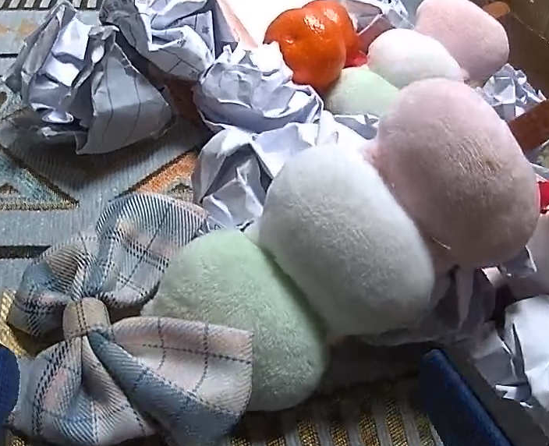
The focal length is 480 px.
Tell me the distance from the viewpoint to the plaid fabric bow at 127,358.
11.2 cm

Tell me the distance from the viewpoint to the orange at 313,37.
21.0 cm

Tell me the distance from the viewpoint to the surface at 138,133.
18.8 cm

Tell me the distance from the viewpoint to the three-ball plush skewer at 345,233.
11.4 cm

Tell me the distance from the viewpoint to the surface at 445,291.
12.8 cm

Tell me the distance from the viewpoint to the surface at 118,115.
17.2 cm

